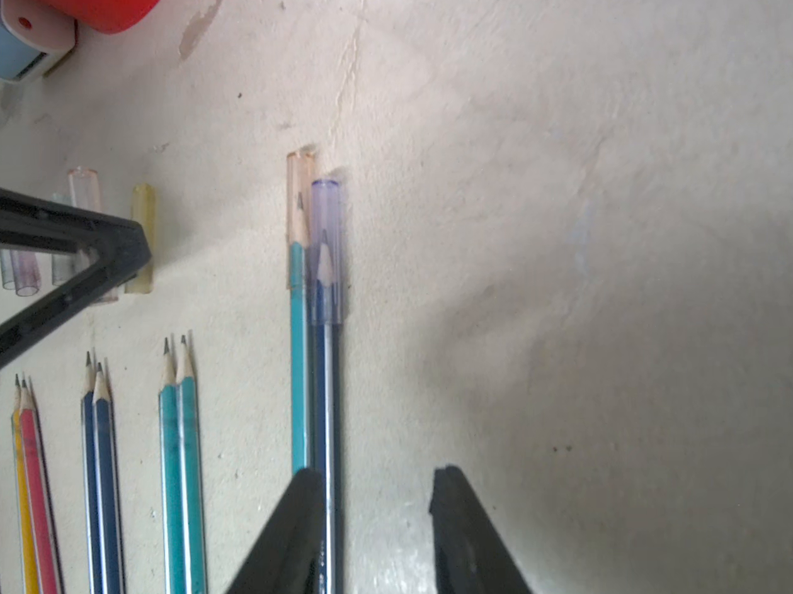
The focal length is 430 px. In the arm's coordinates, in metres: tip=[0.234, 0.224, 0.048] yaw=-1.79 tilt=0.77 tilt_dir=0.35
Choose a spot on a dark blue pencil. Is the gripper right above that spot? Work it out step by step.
Dark blue pencil: pixel (327, 406)
Going straight down, the gripper lands at: (439, 457)
Error right in the picture ≈ -0.038 m
Error up in the picture ≈ 0.012 m
Picture right, in the arm's axes = (cos(yaw), sin(yaw)) = (cos(-1.79), sin(-1.79)) = (-0.217, -0.976)
Picture up, in the arm's axes = (-sin(yaw), cos(yaw)) = (0.976, -0.217)
Move = error right × picture right + error up × picture up = -0.038 × (-0.217, -0.976) + 0.012 × (0.976, -0.217) = (0.020, 0.034) m
Goal = tip + move = (0.234, 0.224) + (0.020, 0.034) = (0.254, 0.258) m
Distance to move = √(0.020² + 0.034²) = 0.039 m
Lined up (within 0.02 m)? 0.039 ≥ 0.02, so no
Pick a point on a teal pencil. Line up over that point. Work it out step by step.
Teal pencil: pixel (298, 375)
Going straight down, the gripper lands at: (439, 457)
Error right in the picture ≈ -0.048 m
Error up in the picture ≈ 0.021 m
Picture right, in the arm's axes = (cos(yaw), sin(yaw)) = (cos(-1.79), sin(-1.79)) = (-0.217, -0.976)
Picture up, in the arm's axes = (-sin(yaw), cos(yaw)) = (0.976, -0.217)
Move = error right × picture right + error up × picture up = -0.048 × (-0.217, -0.976) + 0.021 × (0.976, -0.217) = (0.031, 0.042) m
Goal = tip + move = (0.234, 0.224) + (0.031, 0.042) = (0.265, 0.266) m
Distance to move = √(0.031² + 0.042²) = 0.052 m
Lined up before moving (within 0.02 m)? 0.052 ≥ 0.02, so no
